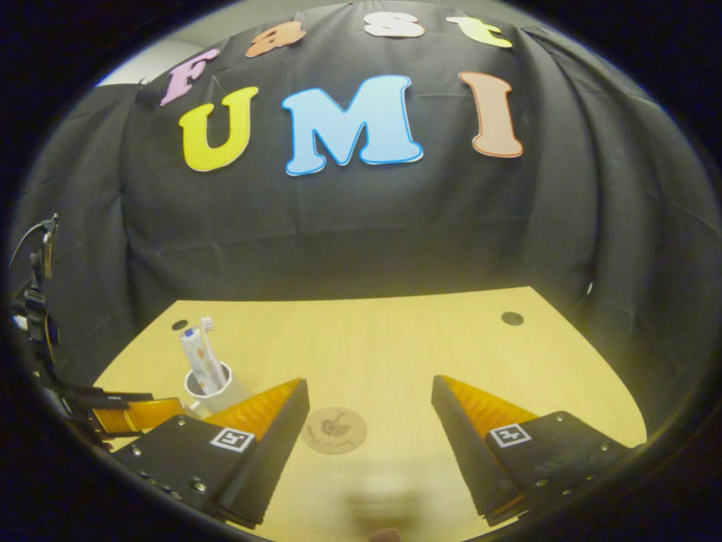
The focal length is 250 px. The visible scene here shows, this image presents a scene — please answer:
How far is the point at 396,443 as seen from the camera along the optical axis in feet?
0.779

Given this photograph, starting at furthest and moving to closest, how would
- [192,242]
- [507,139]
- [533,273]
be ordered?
[192,242] → [533,273] → [507,139]

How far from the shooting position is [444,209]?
1.914 feet

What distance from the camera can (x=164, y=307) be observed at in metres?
0.843

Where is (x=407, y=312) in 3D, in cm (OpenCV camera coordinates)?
(10.9, 10.9, 55.0)

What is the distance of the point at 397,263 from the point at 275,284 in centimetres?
39.5

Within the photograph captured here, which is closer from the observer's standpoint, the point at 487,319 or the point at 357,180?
the point at 487,319

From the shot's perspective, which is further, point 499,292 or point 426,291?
point 426,291

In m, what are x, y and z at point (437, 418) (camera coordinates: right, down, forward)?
(0.106, 0.235, 0.268)

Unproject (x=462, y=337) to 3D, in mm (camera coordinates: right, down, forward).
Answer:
(202, 150, 432)

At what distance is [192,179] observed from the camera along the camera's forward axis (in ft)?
2.015

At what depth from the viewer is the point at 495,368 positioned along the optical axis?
33.5 cm

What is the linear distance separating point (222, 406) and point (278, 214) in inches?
22.79

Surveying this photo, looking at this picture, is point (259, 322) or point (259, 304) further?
point (259, 304)

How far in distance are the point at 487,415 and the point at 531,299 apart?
57.7cm

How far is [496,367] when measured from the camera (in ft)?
1.104

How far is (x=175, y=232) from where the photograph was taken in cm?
69.3

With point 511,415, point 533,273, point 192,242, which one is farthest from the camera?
point 192,242

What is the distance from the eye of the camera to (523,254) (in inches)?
23.10

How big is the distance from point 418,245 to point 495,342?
0.352 meters

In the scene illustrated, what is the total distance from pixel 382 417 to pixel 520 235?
61.9 cm

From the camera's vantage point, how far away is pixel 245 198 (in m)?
0.643

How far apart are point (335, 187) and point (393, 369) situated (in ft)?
1.683
